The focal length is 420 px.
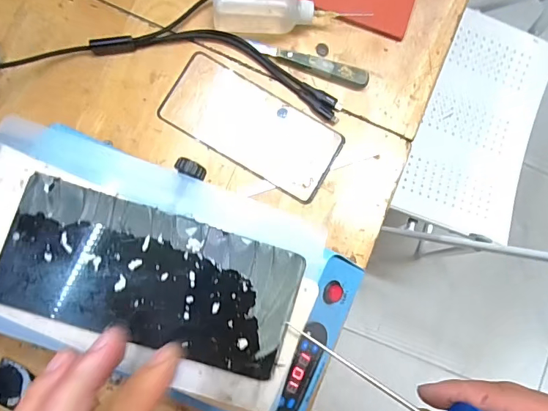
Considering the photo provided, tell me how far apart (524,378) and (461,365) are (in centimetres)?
16.1

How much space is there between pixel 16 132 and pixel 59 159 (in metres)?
0.026

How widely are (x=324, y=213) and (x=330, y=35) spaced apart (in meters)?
0.162

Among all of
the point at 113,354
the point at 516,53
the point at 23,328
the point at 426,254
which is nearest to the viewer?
the point at 113,354

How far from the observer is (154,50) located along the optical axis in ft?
1.193

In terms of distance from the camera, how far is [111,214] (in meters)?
0.221

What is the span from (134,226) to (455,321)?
42.42 inches

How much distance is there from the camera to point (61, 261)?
21.7 centimetres

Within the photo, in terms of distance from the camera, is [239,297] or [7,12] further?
[7,12]

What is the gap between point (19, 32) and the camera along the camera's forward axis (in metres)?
0.350

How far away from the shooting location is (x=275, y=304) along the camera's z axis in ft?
0.736

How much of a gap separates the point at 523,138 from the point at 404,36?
44.5 cm

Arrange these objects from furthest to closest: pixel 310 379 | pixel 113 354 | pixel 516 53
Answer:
pixel 516 53, pixel 310 379, pixel 113 354

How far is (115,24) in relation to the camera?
360mm

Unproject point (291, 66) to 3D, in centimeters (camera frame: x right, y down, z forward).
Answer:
(1.6, -12.4, 37.2)

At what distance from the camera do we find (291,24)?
35.9 centimetres

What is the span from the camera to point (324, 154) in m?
0.371

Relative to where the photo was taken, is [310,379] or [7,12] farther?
[7,12]

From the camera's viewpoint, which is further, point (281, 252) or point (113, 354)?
point (281, 252)

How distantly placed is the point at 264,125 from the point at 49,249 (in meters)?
0.211

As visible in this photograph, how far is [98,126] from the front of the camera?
35.4cm

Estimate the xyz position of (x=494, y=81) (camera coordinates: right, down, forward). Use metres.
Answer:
(0.371, -0.208, 0.706)

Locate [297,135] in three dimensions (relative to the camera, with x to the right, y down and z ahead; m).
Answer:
(0.021, -0.062, 0.372)
